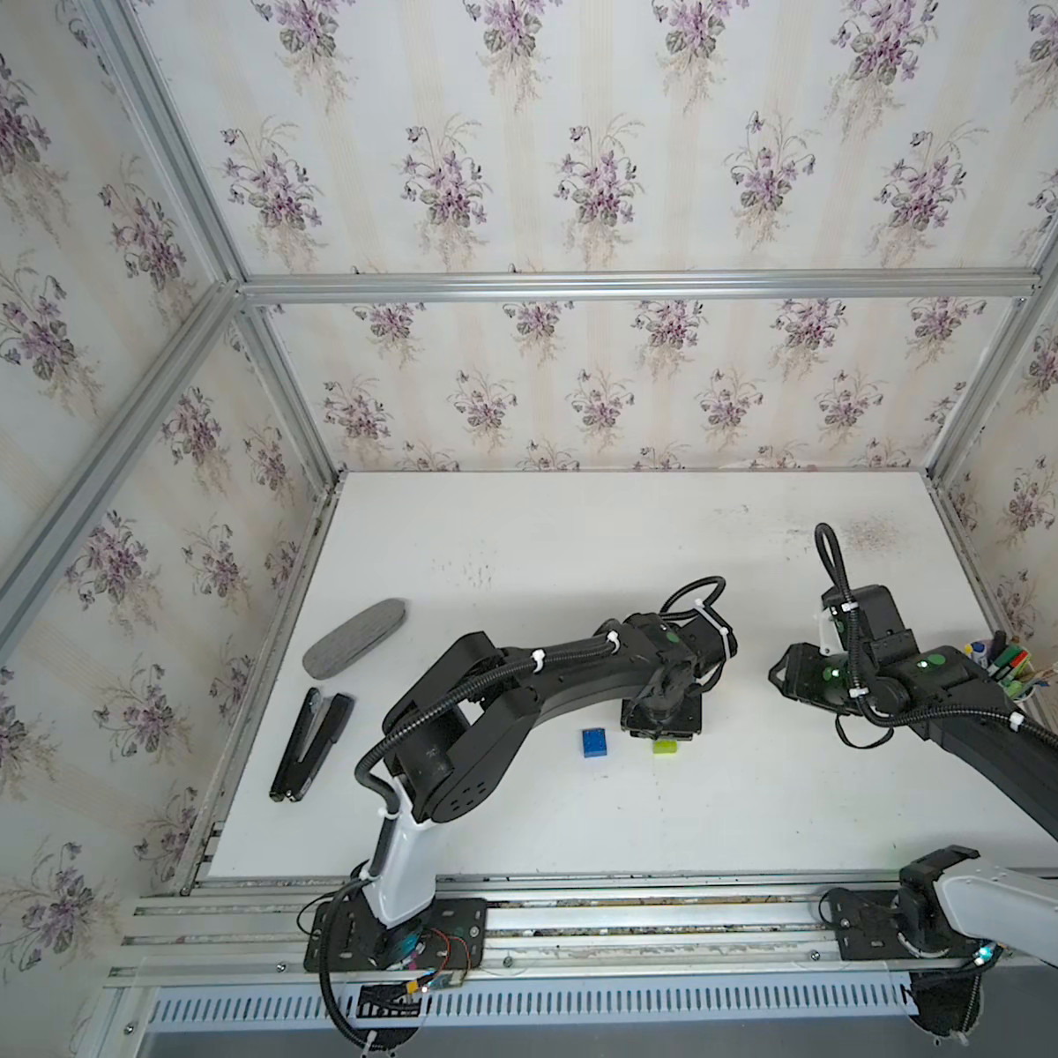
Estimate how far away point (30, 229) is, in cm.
63.7
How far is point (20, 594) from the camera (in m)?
0.586
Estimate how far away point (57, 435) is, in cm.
68.6
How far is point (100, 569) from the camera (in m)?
0.724
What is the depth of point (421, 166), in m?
0.858
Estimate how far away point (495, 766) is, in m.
0.497
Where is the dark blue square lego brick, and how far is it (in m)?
(594, 738), 0.877 m
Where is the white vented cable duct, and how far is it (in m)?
(452, 1005), 0.698 m
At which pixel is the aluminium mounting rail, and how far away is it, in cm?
(207, 934), 75.1 cm
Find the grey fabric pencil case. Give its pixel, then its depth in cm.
(348, 637), 95.2 cm
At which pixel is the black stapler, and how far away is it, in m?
(324, 715), 0.887 m
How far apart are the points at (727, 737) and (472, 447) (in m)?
0.692
